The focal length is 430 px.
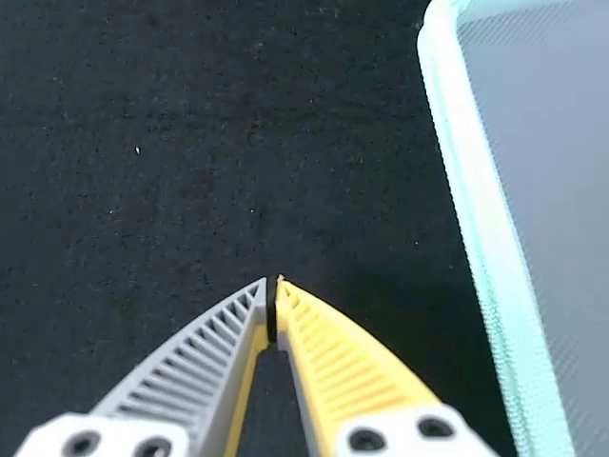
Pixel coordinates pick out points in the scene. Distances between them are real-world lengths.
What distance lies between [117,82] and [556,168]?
7.14 inches

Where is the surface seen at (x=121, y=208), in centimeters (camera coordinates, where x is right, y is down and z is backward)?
(-6.9, -0.6, -17.4)

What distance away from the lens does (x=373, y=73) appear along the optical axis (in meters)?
0.177

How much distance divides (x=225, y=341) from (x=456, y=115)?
10.3cm

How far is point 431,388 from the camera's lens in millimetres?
140

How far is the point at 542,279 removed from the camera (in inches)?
5.46

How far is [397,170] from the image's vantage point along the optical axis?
16.4 centimetres

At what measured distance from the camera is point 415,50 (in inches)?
7.00

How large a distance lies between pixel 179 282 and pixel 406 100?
113 millimetres

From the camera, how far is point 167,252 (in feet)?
0.545

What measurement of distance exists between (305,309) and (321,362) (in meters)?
0.020

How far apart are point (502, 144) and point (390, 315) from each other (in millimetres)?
76

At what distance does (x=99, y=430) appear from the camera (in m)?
0.072

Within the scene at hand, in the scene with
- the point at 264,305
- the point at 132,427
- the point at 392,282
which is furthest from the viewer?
the point at 392,282

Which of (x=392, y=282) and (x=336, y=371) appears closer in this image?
(x=336, y=371)

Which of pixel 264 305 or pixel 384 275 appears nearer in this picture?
pixel 264 305

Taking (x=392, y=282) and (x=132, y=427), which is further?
(x=392, y=282)

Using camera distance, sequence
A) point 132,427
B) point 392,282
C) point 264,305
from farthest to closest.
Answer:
point 392,282 → point 264,305 → point 132,427

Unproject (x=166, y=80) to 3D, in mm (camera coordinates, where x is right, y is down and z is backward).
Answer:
(-56, -62, -190)

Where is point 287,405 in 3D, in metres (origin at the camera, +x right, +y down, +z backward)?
(-0.002, 0.061, -0.145)

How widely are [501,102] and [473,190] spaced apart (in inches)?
2.06

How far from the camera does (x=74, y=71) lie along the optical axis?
0.199 m

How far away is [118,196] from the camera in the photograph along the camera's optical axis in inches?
6.94
